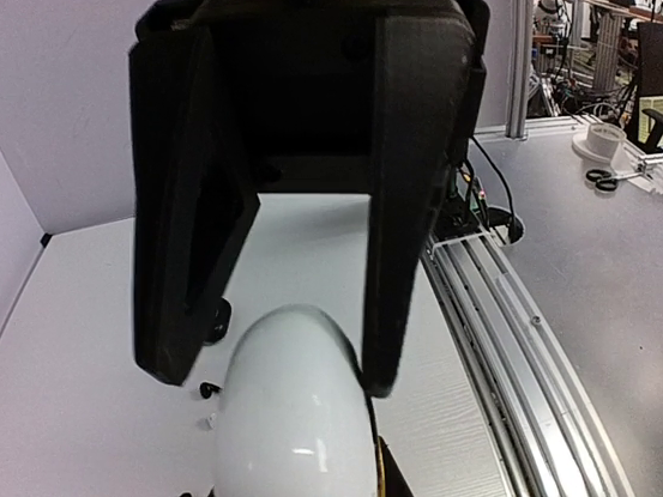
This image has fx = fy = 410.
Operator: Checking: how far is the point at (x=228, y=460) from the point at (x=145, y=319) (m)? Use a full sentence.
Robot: The distance separating the point at (x=228, y=460) and the point at (x=145, y=319) is roughly 0.030 m.
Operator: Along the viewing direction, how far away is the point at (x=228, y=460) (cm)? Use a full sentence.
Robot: From the viewpoint of this photo, the point at (x=228, y=460) is 6.0 cm away.
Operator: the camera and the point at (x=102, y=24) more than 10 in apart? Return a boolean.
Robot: True
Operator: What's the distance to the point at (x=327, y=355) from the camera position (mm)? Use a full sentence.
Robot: The depth of the point at (x=327, y=355) is 72 mm.
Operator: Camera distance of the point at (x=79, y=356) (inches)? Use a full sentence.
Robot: Along the camera's viewing axis, the point at (x=79, y=356) is 19.4 in out.
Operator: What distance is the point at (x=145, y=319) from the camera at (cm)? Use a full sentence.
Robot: The point at (x=145, y=319) sits 7.0 cm from the camera.
